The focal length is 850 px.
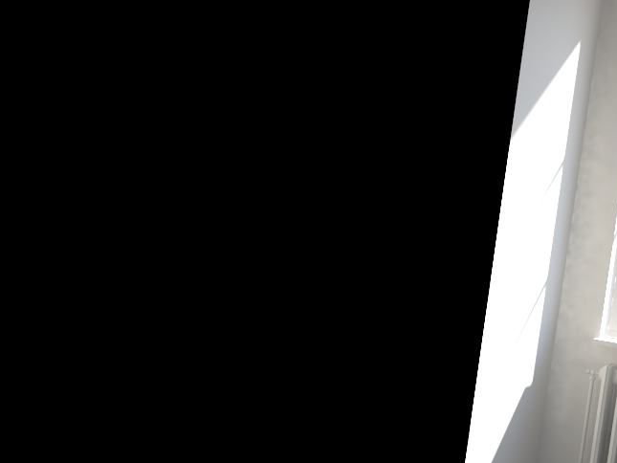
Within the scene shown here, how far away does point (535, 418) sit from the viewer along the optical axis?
10.9 ft

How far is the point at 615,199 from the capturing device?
337 centimetres

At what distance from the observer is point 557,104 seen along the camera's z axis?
3058 millimetres

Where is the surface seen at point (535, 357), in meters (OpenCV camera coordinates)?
(0.87, 0.48, 3.22)

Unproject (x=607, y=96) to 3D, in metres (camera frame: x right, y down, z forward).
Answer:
(1.21, -0.55, 3.41)

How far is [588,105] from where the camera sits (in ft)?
11.3

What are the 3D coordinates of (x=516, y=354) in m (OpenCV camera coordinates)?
(0.74, 0.44, 3.00)

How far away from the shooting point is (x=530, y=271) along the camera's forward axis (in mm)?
3024

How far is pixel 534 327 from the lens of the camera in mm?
3160

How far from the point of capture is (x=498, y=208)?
2032 millimetres

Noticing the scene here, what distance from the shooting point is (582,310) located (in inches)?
134

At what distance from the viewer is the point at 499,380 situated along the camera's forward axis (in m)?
2.87
